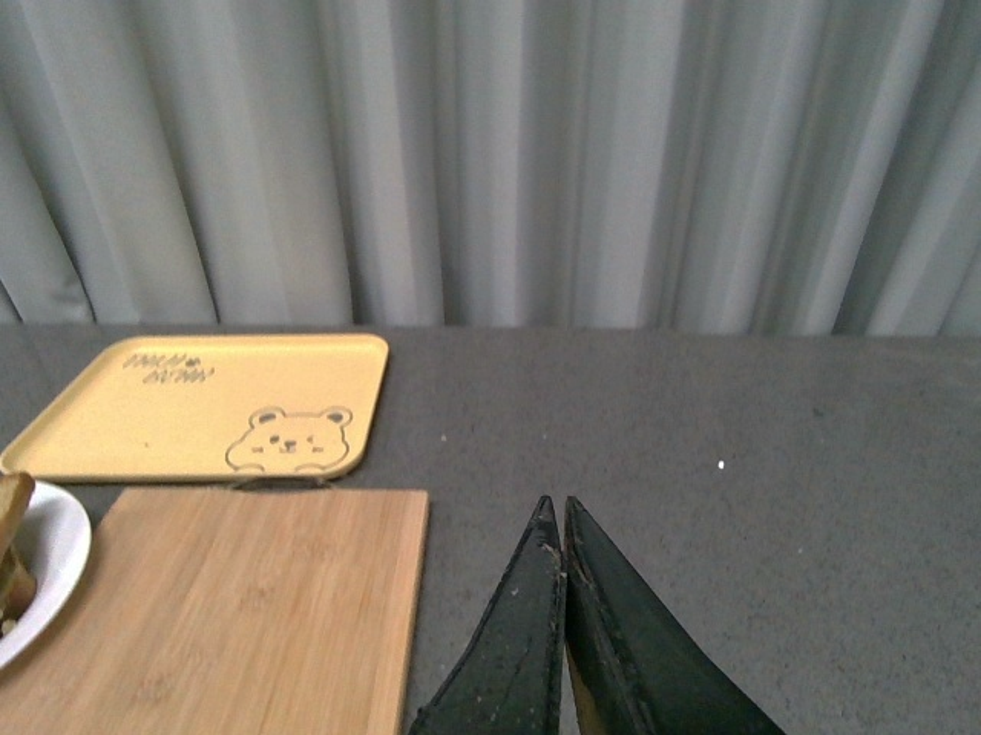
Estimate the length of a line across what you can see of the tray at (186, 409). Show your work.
Actual size ≈ 30.8 cm
Edges: (44, 410), (374, 406)
Apparent size = √((374 - 44)² + (410 - 406)²) = 330 px
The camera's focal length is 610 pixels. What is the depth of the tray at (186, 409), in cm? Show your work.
Distance from the camera = focal length × actual size / apparent size = 610 × 30.8 / 330 = 56.9 cm
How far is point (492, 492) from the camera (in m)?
0.486
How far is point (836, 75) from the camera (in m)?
0.595
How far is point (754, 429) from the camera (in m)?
0.558
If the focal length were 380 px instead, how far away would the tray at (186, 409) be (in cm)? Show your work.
Distance from the camera = focal length × actual size / apparent size = 380 × 30.8 / 330 = 35.5 cm
